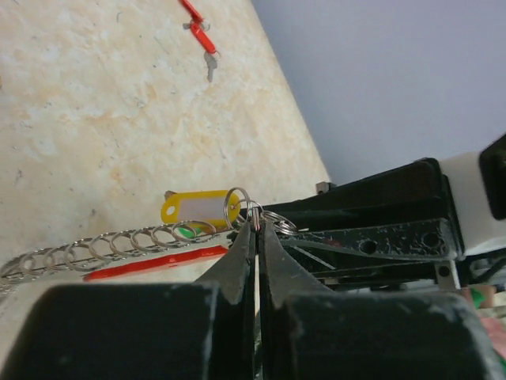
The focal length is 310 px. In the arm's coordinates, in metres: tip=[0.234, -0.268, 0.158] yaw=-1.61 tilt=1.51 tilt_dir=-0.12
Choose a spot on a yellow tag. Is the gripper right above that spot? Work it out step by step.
Yellow tag: pixel (202, 206)
Where the gripper would land: (168, 263)
Offset right in the image ≈ -0.012 m, ignoring height (the point only appears right of the landing spot because of the viewpoint)
Offset up in the image ≈ 0.020 m
Image right, in the arm's axes = (cos(yaw), sin(yaw)) = (cos(-1.61), sin(-1.61)) = (-0.039, -0.999)
Image up, in the arm's axes = (-sin(yaw), cos(yaw)) = (0.999, -0.039)
Move = offset right × image right + offset up × image up = -0.012 × (-0.039, -0.999) + 0.020 × (0.999, -0.039) = (0.020, 0.011) m
Target = tip + move = (0.234, -0.268) + (0.020, 0.011) = (0.254, -0.257) m
Length of the move = √(0.020² + 0.011²) = 0.023 m
Lined up (within 0.02 m)? 0.023 ≥ 0.02, so no
